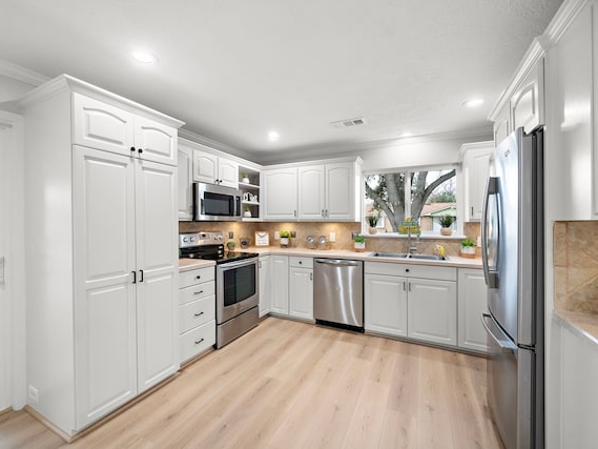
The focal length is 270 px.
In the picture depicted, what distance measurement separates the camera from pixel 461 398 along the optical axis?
2185 mm

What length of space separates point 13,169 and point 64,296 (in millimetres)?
1048

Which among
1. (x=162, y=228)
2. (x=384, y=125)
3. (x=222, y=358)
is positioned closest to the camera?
(x=162, y=228)

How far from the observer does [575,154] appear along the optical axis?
1.26 m

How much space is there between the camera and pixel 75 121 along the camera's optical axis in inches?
64.8

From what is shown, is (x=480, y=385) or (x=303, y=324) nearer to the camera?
(x=480, y=385)

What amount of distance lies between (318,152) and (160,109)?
7.85 feet

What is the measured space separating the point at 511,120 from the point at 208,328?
3044 mm

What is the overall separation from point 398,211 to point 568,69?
9.19 ft

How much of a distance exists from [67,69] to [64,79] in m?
0.51

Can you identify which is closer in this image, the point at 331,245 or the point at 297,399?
the point at 297,399

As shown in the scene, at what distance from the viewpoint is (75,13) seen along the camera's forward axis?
1.42 m

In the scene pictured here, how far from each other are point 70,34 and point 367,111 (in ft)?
8.09

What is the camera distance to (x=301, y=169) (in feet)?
13.6

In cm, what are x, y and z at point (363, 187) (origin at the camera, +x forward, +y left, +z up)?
(417, -96, 55)

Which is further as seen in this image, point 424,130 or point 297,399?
point 424,130

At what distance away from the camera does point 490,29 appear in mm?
1683

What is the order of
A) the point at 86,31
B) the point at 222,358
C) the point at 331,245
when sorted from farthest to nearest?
the point at 331,245, the point at 222,358, the point at 86,31

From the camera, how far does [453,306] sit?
116 inches

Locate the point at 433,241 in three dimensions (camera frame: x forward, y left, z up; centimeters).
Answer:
(371, -178, -22)

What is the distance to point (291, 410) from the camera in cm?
200

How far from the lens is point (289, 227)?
4626 mm

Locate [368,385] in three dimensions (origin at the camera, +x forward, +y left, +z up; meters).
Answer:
(2.33, -0.58, -1.36)
